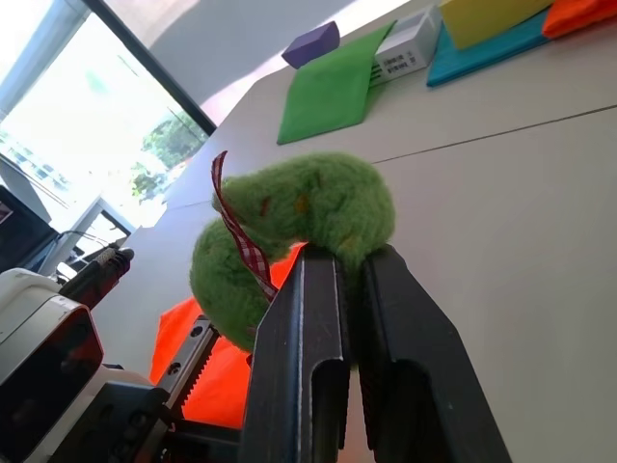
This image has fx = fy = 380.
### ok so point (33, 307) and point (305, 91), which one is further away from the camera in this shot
point (305, 91)

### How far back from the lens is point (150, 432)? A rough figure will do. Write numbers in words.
five inches

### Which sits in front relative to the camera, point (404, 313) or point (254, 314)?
point (404, 313)

